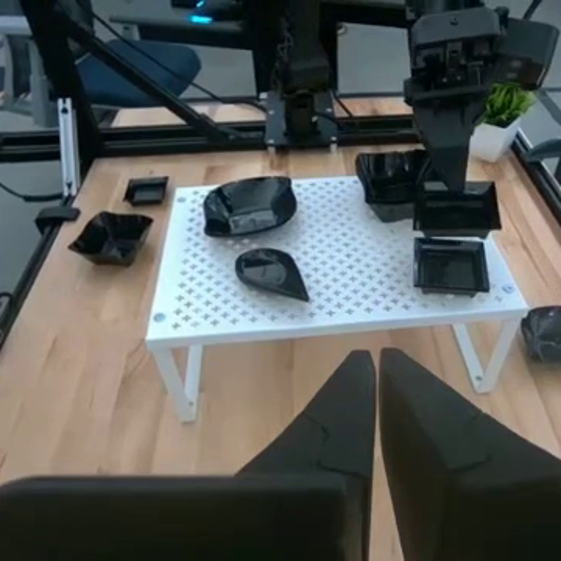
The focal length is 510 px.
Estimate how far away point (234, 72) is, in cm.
272.7
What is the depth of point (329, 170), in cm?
82.4
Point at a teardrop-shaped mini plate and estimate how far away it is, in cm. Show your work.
Pixel: (265, 265)
Edge pixels: (237, 261), (301, 278)
Size in the image = sqrt((301 - 237)**2 + (278 - 261)**2) = 66 px
Physical size ~ 5.9 cm
Depth = focal length * physical size / size in the image = 510 * 5.9 / 66 = 45.6 cm
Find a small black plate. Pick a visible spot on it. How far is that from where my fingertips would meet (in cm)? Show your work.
Where the fingertips would meet: at (379, 368), depth ~ 10.9 cm
Small black plate: at (449, 259), depth ~ 44.4 cm
Ahead = object depth - fingertip depth = 44.4 - 10.9 = 33.5 cm
Right of the fingertips ~ 9.4 cm
Down from the fingertips ~ -3.9 cm
Straight-line distance = sqrt(ahead**2 + right**2 + down**2) = sqrt(33.5**2 + 9.4**2 + (-3.9)**2) = 35.0 cm
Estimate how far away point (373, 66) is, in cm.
319.1
